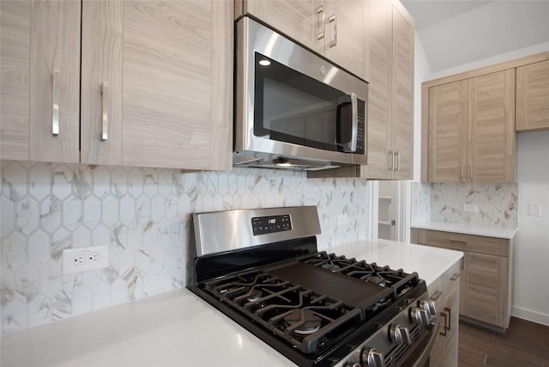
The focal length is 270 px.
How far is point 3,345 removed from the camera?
0.69 metres

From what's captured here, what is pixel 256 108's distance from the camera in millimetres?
881

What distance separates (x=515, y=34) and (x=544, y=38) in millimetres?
233

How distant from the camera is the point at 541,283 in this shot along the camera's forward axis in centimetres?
268

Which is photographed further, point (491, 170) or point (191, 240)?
point (491, 170)

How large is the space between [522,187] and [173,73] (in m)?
3.48

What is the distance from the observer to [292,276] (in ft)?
3.85

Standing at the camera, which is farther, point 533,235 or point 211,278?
point 533,235

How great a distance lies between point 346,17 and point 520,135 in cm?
268

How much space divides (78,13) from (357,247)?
5.75 feet

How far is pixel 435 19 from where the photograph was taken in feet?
9.01

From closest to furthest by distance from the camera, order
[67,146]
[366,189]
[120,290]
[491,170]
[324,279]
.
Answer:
1. [67,146]
2. [120,290]
3. [324,279]
4. [366,189]
5. [491,170]

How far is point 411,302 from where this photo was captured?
3.40 feet

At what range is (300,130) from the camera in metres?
1.03

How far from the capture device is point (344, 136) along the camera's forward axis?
122 centimetres

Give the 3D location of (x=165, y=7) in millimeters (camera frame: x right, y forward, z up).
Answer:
(-289, 718, 465)

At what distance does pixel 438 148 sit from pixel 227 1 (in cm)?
295

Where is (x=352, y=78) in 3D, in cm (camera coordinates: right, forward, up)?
(37, 129, 50)

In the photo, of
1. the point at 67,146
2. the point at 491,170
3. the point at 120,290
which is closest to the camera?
the point at 67,146

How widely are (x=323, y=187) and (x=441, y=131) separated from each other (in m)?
2.10

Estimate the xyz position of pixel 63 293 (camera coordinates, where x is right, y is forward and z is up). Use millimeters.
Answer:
(-642, 824, -333)

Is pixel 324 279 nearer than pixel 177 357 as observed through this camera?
No

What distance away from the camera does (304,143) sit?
1.04 metres
